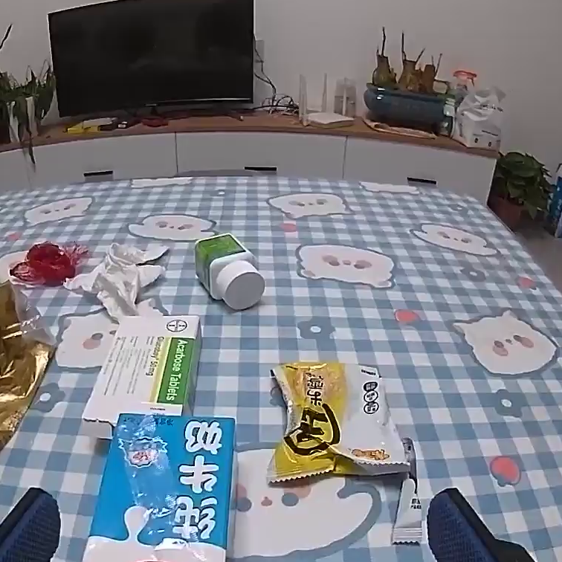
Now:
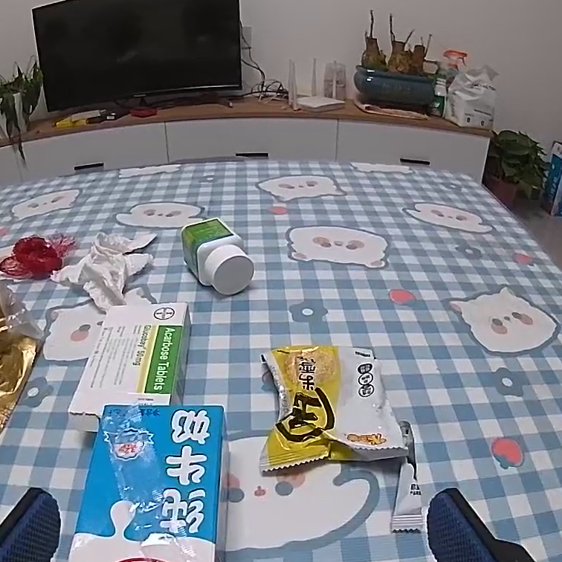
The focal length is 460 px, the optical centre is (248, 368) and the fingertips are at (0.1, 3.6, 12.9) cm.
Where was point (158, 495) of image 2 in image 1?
[171, 501]
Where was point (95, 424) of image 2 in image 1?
[108, 431]
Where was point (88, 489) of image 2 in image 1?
[102, 494]
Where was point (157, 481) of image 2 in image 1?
[170, 488]
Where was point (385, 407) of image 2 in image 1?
[389, 424]
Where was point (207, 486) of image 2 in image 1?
[219, 494]
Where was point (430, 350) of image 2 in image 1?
[433, 370]
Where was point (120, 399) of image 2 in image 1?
[134, 408]
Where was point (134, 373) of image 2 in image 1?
[147, 383]
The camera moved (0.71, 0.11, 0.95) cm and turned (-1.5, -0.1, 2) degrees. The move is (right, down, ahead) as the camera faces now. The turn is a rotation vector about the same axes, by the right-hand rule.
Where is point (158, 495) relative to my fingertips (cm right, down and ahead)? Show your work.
Match in image 1: (171, 501)
Lens distortion: small
With the camera's turn undone = (171, 501) rotated by (1.5, 0.1, -2) degrees = (177, 491)
Disparity in x = 177 − 158 = 19 px
Pixels from centre = 177 − 248 = -71 px
Depth = (focal length × move right − pixels from centre × move ahead) / disparity = (460 × 0.71 − (-71) × 0.95) / 19 = (326.6 − (-67.45)) / 19 = 394.05 / 19 = 20.7 cm
Right of the camera ≈ -4.2 cm
Down from the camera ≈ 5.9 cm
From the fingertips = (right, down, depth) − fingertips = (-4.2, 5.9, 20.7) − (0.1, 3.6, 12.9) = (-4.3, 2.3, 7.8) cm
Between the fingers? no
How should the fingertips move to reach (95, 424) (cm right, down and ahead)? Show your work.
Match in image 1: (108, 431)
Lens distortion: too large to triangulate
Estimated depth ≈ 25.5 cm
Right of the camera ≈ -8.9 cm
Down from the camera ≈ 3.3 cm
From the fingertips = (right, down, depth) − fingertips = (-8.9, 3.3, 25.5) − (0.1, 3.6, 12.9) = (-9.0, -0.3, 12.6) cm
Between the fingers? no
